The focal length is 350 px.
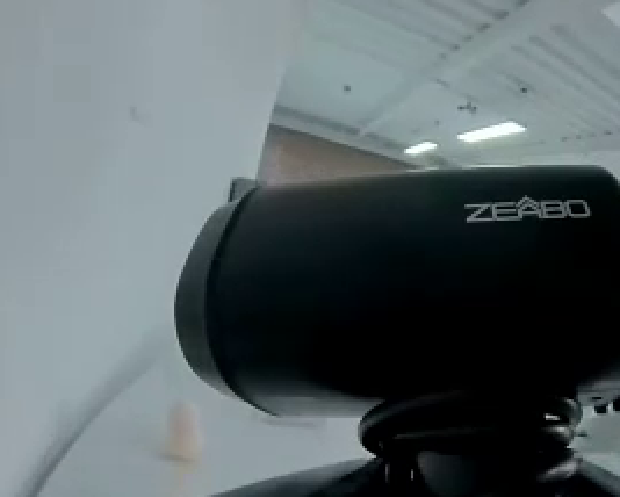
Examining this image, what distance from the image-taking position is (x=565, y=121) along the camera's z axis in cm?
272.4

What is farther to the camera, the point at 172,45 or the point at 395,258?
the point at 172,45

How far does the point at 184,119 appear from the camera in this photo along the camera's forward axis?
658mm

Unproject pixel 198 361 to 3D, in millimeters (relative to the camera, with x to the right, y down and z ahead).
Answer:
(-39, 36, 122)

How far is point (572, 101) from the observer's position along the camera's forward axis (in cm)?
231.4

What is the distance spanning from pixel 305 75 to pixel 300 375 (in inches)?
175.46

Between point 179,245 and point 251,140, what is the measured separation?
984mm

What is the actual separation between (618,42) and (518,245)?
225.4 centimetres

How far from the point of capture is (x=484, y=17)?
1912 mm

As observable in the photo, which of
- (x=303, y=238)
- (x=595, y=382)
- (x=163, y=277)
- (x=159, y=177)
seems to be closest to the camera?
(x=595, y=382)

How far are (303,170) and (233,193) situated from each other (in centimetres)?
447.2

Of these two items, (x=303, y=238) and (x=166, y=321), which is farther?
(x=166, y=321)

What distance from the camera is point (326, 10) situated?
2.581 metres

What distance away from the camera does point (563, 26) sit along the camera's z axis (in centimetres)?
156.9

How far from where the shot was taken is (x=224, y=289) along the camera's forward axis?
0.113 meters

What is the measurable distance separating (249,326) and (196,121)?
0.717 m

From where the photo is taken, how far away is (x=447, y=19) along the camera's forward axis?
2.117 meters

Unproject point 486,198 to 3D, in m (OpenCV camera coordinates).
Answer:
(0.046, -0.015, 0.087)

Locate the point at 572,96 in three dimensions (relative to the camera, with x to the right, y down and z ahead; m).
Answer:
(2.012, -1.368, 2.249)

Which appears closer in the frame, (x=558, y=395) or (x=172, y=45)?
(x=558, y=395)

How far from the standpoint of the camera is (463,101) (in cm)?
323.9

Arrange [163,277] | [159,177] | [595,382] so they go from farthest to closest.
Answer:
[163,277] > [159,177] > [595,382]
